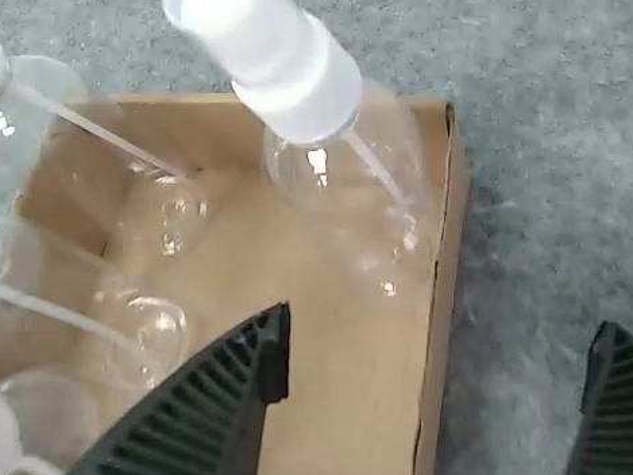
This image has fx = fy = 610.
**Which of these is closer to the viewer: point (232, 386) or point (365, 73)?**
point (232, 386)

**hey which is further back, point (297, 351) or point (446, 116)**
point (297, 351)

**Estimate how far point (446, 116) lies from point (377, 66) in the physical scene. Roughly is fine.**
around 8cm

**Pick the nearer of point (469, 324) and point (377, 66).**
point (469, 324)

**In this photo, does point (154, 358) lie less than 15cm from the point the shot was taken from? Reply YES or NO.**
NO

**distance point (365, 73) and point (232, 386)
Roughly is fine.**
around 19cm

